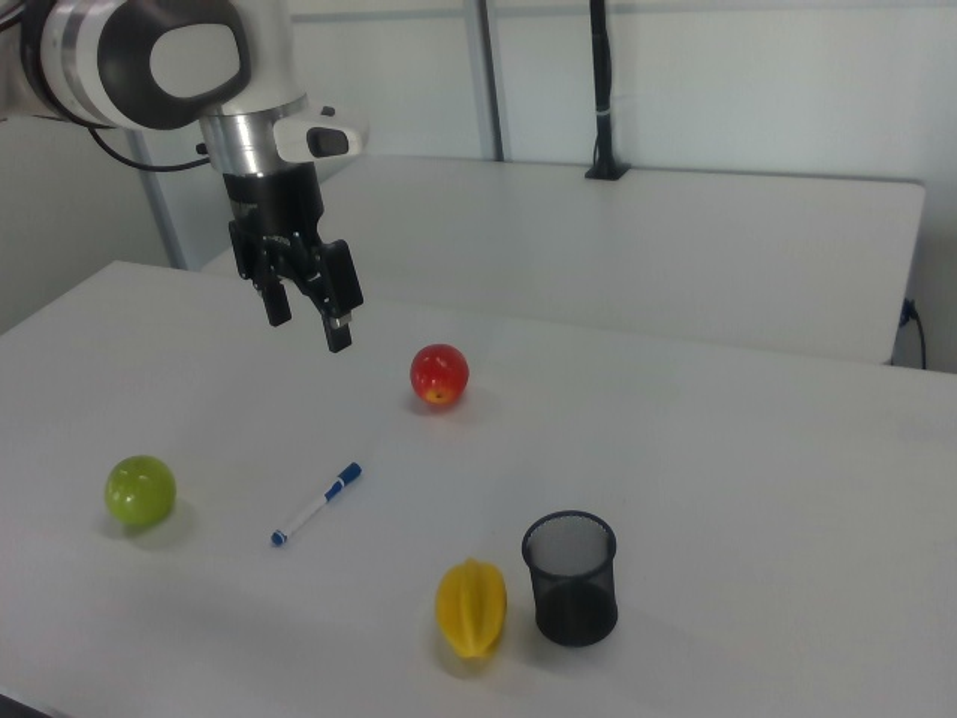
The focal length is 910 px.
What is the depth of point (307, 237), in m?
0.762
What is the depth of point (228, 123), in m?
0.697
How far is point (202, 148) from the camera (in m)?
0.746
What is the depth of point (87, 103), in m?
0.630
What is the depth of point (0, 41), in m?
0.646
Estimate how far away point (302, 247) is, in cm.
76.1
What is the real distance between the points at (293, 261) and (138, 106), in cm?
19.8
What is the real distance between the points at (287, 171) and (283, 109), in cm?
6.6
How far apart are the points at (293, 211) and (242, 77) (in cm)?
12.1
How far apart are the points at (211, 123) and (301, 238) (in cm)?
11.5
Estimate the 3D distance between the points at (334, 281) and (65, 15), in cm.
27.1
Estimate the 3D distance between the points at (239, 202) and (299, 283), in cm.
8.3
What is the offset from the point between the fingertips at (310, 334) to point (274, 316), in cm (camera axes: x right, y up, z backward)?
-3.7, 1.7, -1.9
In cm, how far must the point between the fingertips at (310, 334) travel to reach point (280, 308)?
4.6
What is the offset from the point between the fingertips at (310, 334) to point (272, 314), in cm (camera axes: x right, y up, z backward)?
-3.8, 1.9, -1.7
